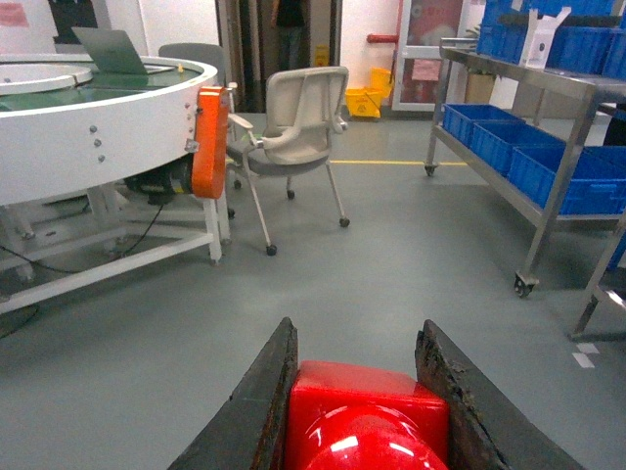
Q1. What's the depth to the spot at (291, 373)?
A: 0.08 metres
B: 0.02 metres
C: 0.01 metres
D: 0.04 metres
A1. A

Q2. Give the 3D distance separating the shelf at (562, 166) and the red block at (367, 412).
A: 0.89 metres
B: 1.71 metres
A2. B

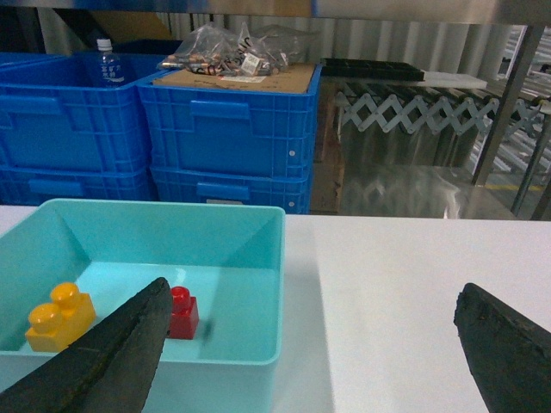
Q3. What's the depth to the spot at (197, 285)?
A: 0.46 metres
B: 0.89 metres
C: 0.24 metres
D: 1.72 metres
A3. A

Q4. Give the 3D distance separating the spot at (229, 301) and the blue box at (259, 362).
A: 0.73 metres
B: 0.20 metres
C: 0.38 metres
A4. B

